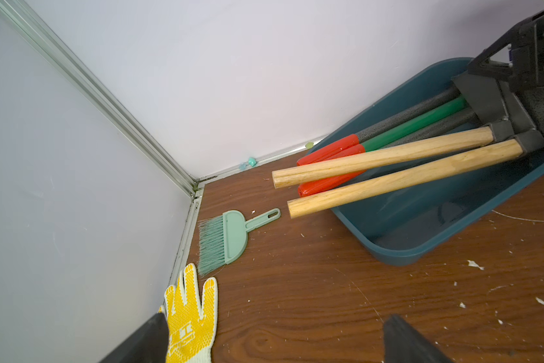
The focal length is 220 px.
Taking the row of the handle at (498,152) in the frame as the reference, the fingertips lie below it.
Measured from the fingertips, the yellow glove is 36 centimetres away.
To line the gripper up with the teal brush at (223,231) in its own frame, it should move 10 centimetres to the left and 19 centimetres down.
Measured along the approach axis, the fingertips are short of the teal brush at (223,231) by 32 centimetres.
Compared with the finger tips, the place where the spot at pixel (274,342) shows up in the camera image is lower.
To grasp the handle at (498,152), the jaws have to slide right.
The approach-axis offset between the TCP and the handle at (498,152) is 22 centimetres.
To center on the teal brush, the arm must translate left.
